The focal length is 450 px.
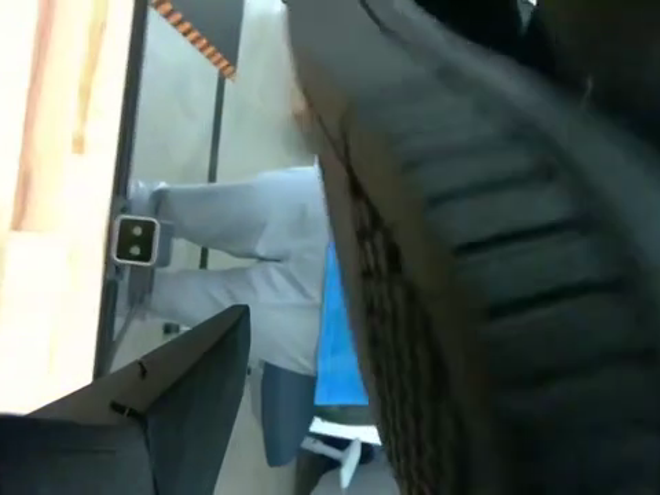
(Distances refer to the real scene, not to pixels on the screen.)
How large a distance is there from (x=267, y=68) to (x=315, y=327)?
223.9 cm

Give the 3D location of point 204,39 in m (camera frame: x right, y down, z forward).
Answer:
(-0.547, -0.907, 1.948)

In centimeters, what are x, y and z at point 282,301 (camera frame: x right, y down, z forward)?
(-8.6, 9.9, 81.0)

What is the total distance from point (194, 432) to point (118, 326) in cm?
40.9

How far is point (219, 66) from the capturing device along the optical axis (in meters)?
2.101

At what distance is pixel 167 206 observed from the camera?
3.300 ft

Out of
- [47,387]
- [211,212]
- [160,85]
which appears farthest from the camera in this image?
[160,85]

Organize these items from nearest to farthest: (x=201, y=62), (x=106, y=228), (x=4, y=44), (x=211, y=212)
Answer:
(x=4, y=44) < (x=106, y=228) < (x=211, y=212) < (x=201, y=62)

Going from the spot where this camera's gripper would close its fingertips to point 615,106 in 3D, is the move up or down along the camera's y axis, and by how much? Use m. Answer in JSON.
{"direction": "up", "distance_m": 0.035}

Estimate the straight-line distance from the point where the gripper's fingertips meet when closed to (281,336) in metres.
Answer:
0.725

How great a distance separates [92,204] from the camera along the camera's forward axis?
1.327 feet

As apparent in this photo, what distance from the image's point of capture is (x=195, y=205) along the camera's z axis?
96.3 cm

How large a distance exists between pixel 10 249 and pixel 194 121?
175.8cm

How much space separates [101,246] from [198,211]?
1.802 feet

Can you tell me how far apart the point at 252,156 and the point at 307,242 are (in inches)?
72.30

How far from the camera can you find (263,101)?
2.604m

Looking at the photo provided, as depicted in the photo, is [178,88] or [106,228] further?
[178,88]

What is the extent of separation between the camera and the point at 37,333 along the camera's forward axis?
14.25 inches

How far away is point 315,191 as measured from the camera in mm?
833

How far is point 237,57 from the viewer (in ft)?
7.461

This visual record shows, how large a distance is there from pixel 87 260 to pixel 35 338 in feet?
0.256

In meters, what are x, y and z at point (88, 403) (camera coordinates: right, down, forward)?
(-0.033, 0.022, 0.062)

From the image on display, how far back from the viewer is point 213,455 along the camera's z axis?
0.272 ft

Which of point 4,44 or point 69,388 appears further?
point 69,388

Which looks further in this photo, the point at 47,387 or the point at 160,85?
the point at 160,85

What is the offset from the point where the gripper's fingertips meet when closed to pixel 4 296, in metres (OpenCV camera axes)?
(-0.255, 0.016, 0.224)

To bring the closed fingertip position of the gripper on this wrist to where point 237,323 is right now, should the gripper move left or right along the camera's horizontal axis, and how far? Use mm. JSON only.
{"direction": "left", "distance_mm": 32}
